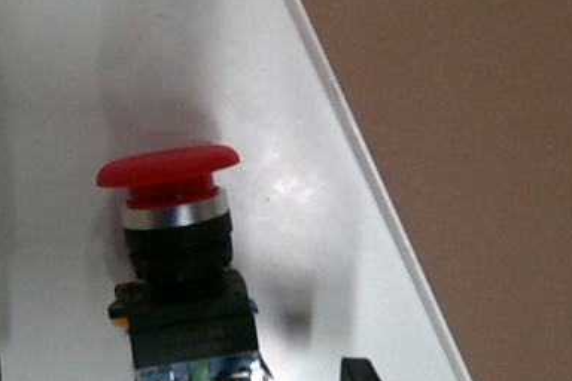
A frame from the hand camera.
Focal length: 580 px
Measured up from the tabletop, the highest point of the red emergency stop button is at 32 mm.
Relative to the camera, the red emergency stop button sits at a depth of 146 mm.
